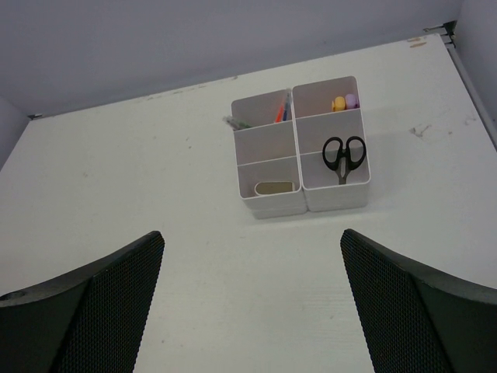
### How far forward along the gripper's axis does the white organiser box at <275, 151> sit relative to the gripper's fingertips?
approximately 29.4 centimeters

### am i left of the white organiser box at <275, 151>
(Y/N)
Y

